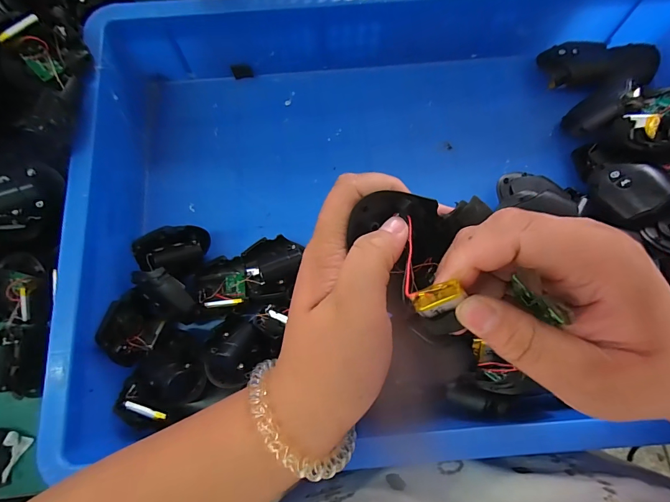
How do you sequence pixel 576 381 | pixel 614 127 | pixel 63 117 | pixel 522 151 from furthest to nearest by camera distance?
pixel 522 151
pixel 614 127
pixel 63 117
pixel 576 381

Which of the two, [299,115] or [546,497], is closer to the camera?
[546,497]

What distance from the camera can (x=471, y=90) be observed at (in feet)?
1.220

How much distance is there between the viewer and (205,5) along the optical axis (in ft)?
1.052

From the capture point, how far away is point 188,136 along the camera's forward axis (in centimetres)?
36.3

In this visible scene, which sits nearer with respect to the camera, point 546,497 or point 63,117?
point 546,497

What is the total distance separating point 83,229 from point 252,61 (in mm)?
228

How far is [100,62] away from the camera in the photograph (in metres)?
0.304

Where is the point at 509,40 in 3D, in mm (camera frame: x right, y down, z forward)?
(174, -210, 359)

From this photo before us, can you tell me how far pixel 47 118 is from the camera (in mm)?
268

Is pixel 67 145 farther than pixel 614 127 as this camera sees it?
No

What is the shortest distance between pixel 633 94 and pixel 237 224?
387 mm

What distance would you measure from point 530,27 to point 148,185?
1.300 feet

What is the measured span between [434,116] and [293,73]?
0.506ft

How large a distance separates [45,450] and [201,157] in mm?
262

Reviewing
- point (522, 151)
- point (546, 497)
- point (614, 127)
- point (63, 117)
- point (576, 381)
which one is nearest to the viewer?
point (576, 381)

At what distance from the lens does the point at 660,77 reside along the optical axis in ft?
1.183

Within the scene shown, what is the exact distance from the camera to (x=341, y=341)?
0.474ft

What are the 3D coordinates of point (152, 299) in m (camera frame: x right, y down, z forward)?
(-0.149, 0.039, 0.294)

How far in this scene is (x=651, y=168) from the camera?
0.295 meters

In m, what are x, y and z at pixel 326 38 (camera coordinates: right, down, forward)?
(-0.008, -0.206, 0.349)

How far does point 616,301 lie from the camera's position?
0.123 m
